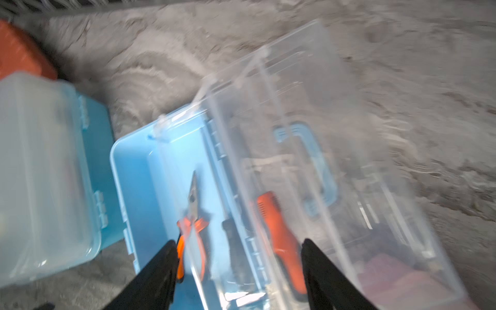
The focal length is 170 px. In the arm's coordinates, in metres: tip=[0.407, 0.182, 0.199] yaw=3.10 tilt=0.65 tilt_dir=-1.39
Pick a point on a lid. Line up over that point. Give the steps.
Lid: pixel (50, 236)
Where the gripper would land: (261, 207)
Gap right in the image: about -0.277 m
Gap up in the image: about -0.034 m
Image right, in the arm's axes = (cos(yaw), sin(yaw)) = (cos(3.10), sin(3.10)) = (-0.999, 0.042)
Image up, in the arm's axes = (-sin(yaw), cos(yaw)) = (-0.042, -0.999)
Move = gap right * image right + gap up * image up = -0.277 * (-0.999, 0.042) + (-0.034) * (-0.042, -0.999) = (0.278, 0.022) m
New position = tip + move = (0.407, 0.182) + (0.278, 0.022) = (0.685, 0.204) m
Distance to move = sqrt(0.278^2 + 0.022^2) = 0.279 m
Lined up before moving (within 0.02 m)? 0.279 >= 0.02, so no
